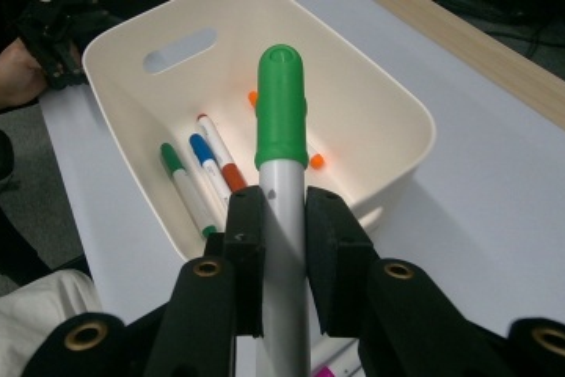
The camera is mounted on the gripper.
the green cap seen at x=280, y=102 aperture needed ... 17 millimetres
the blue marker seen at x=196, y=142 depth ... 389 millimetres
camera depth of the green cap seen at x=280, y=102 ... 114 millimetres
